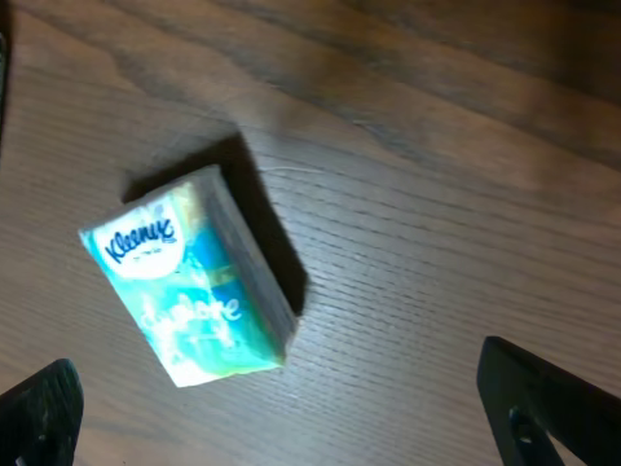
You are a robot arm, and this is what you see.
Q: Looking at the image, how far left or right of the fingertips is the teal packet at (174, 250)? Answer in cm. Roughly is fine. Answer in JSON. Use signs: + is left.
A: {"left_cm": 3}
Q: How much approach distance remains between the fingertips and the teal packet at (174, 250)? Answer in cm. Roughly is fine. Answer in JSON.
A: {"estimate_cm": 5}
